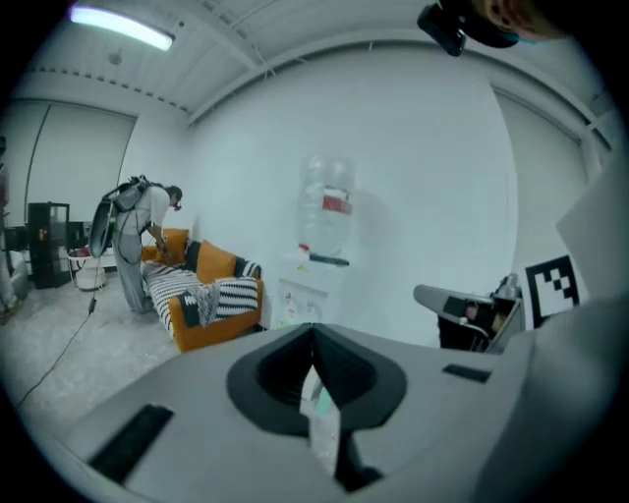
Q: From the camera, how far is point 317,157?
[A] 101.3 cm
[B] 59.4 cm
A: B
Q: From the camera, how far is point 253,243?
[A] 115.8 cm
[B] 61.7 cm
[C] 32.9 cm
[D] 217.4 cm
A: A
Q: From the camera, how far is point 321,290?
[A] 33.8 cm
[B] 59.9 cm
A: B
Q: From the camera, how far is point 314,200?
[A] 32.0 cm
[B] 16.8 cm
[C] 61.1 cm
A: C
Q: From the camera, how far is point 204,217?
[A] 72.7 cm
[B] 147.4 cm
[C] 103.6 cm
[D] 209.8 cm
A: B
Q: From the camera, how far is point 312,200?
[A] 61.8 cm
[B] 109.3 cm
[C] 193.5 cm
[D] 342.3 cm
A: A
